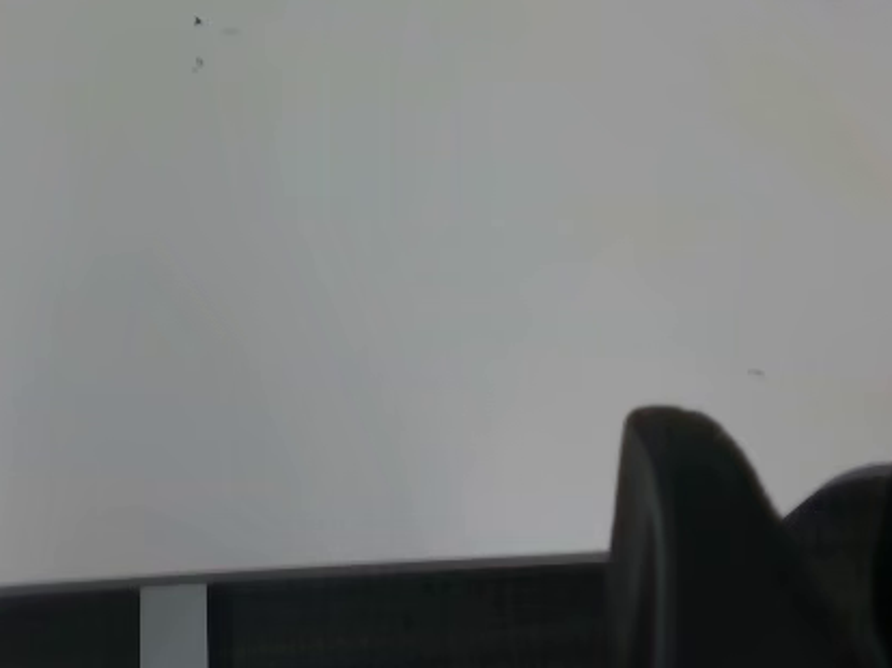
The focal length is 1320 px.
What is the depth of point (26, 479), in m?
0.461
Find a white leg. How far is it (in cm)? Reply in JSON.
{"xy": [175, 649], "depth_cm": 115.6}
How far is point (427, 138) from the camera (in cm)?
51.9
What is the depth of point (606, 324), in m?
0.482
